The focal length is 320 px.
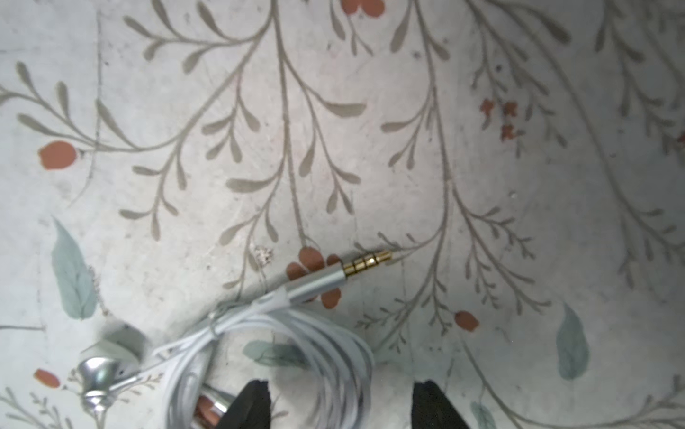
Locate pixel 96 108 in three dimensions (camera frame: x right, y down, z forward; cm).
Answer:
(-6.7, -2.7, 8.7)

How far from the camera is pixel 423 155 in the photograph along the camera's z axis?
0.294 ft

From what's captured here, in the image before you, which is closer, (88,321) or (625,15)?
(625,15)

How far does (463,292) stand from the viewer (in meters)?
0.099

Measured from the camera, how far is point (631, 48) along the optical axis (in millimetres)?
83

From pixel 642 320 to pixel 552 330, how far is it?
2.8 cm

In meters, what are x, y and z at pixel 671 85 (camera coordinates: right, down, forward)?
(0.088, -0.032, 0.085)

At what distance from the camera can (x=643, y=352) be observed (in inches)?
4.05

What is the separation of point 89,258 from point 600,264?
156 mm

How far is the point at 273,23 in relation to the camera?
82 mm

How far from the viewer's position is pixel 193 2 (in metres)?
0.081

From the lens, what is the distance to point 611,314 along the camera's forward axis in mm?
100

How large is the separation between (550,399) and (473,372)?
29 millimetres

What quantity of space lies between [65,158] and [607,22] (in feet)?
0.493

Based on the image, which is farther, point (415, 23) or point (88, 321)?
point (88, 321)

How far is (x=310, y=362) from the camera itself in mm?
100

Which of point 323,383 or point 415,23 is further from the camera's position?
point 323,383

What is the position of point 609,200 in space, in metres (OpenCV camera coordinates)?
(0.078, -0.004, 0.092)

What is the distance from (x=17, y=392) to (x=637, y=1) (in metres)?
0.217

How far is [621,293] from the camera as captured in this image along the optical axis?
0.099m

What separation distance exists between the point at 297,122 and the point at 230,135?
0.062 ft
